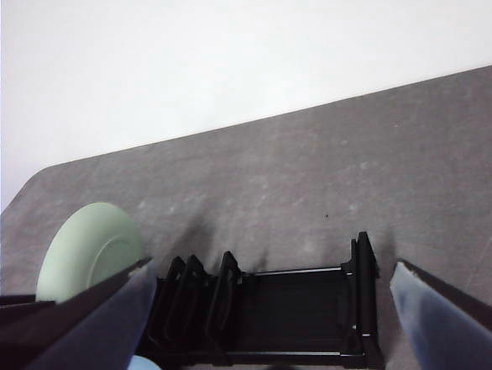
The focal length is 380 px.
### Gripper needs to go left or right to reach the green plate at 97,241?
Left

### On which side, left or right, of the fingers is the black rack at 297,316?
Right

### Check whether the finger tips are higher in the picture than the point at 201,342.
Yes

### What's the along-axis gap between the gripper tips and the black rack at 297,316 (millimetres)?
254 mm

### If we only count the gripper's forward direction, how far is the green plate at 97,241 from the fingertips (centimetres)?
27.0 cm

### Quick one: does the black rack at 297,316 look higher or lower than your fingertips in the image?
Lower

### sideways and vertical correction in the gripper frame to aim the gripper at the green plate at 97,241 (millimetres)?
Left: 202 mm, down: 136 mm

